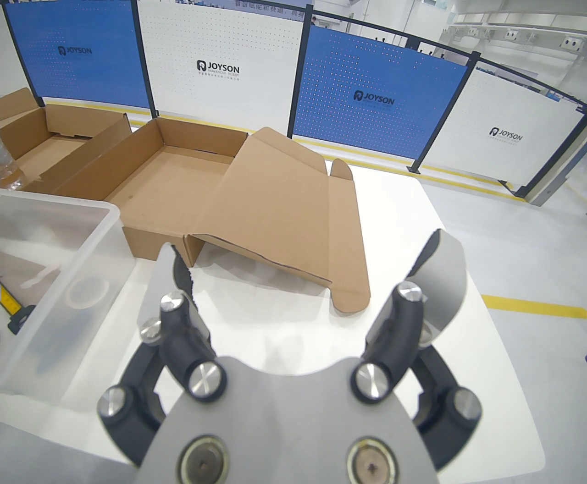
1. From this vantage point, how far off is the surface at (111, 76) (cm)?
about 206.8 cm
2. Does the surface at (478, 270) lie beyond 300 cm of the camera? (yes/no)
no
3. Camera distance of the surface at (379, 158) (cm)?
about 243.8 cm
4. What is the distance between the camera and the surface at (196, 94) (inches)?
about 84.7 in
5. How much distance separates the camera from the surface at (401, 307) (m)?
about 0.077 m
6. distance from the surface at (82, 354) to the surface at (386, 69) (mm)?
about 2494 mm
